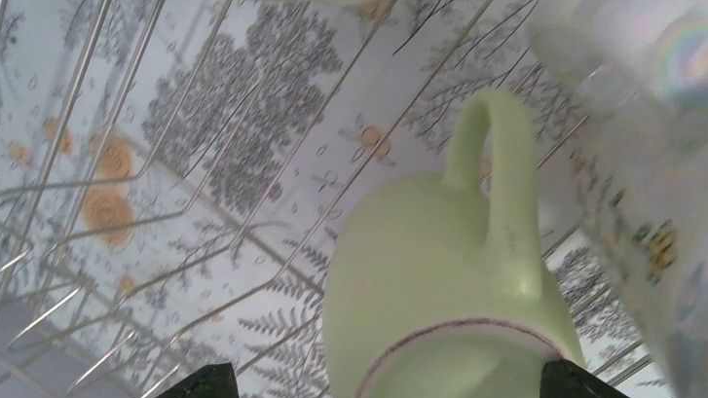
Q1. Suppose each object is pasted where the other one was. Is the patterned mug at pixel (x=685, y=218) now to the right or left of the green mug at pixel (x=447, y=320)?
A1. Left

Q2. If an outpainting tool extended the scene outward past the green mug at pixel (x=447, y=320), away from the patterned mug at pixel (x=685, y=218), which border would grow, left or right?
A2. Left

